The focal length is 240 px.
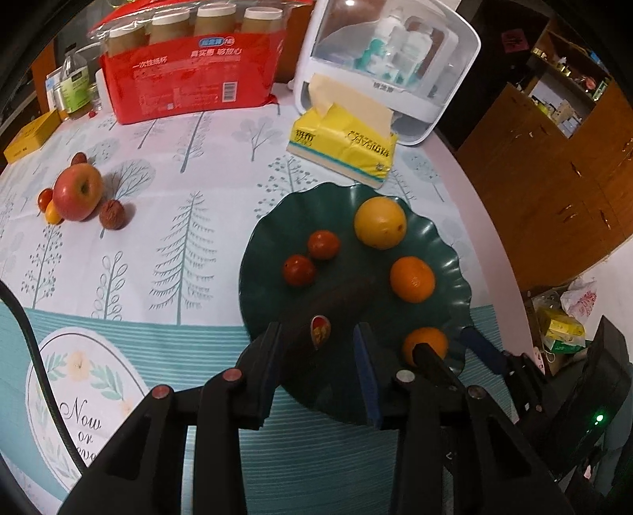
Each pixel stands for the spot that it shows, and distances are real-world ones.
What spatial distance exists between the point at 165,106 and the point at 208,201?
230 millimetres

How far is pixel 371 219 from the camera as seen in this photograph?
22.8 centimetres

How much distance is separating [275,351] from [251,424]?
0.115ft

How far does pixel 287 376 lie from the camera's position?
0.15 meters

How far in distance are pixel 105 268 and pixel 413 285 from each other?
30.1 cm

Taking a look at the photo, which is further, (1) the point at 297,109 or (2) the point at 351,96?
(1) the point at 297,109

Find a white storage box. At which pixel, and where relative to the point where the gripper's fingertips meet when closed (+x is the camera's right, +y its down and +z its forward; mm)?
(396, 67), offset (125, -342, 132)

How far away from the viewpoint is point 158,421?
0.164 feet

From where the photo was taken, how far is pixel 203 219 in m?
0.23

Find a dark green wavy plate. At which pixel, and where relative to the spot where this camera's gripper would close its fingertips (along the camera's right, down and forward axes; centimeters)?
[443, 246], offset (15.5, -6.2, 13.3)

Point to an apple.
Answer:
[77, 191]

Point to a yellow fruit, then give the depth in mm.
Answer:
(380, 223), 225 mm

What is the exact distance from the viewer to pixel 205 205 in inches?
9.36

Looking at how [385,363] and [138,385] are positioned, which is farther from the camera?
[138,385]

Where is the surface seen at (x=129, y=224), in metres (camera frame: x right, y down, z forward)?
(-0.200, -0.047, 0.204)

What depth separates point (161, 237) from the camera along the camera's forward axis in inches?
8.22

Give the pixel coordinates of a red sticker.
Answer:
(320, 331)

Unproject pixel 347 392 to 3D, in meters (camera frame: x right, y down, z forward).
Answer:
(0.026, 0.100, 0.177)

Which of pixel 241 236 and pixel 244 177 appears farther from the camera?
pixel 244 177

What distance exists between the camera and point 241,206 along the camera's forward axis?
0.25 m

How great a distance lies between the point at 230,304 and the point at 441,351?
19.0cm

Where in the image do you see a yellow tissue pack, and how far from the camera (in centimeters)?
(344, 143), 26.9 centimeters

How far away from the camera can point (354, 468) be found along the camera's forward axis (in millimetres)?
158
